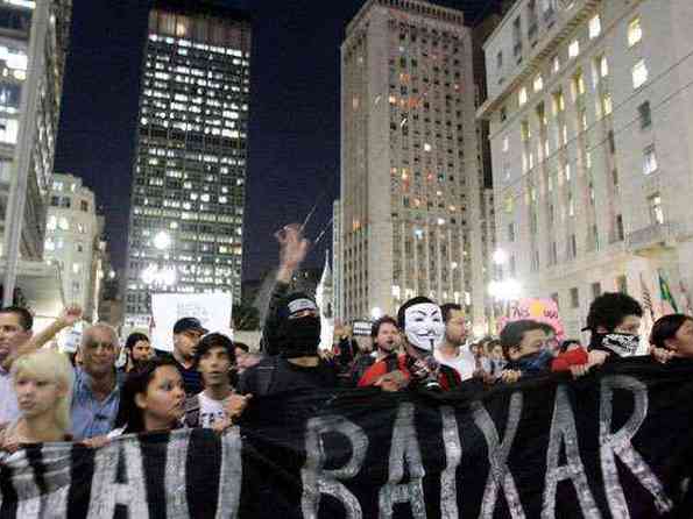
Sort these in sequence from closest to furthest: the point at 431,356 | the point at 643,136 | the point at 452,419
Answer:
the point at 452,419, the point at 431,356, the point at 643,136

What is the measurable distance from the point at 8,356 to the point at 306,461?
2.66 metres

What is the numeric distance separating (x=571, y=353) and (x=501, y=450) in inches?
58.3

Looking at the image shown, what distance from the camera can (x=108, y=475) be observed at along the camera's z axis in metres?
3.41

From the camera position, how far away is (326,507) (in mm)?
3641

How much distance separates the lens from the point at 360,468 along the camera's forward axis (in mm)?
3818

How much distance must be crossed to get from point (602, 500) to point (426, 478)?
1174 mm

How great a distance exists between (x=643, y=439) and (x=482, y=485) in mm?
1205

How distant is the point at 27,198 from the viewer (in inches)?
2170

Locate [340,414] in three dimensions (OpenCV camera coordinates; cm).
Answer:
(-4, 102, 397)

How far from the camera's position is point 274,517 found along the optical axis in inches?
139

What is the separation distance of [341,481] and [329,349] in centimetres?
1266

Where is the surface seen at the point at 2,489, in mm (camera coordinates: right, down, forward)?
(-1873, 1254, 3263)

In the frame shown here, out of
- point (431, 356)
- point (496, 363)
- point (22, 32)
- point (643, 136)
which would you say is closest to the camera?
point (431, 356)

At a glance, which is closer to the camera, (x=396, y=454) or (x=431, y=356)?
(x=396, y=454)

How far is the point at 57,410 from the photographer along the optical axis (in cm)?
358

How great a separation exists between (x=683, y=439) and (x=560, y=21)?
49340 millimetres

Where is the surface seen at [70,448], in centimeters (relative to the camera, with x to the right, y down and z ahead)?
(-157, 107, 340)

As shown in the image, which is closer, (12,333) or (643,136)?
(12,333)

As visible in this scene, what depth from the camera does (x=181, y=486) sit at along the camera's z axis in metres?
3.48

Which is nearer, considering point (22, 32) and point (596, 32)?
point (596, 32)

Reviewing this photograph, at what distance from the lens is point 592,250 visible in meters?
42.9

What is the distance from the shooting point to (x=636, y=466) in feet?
13.4
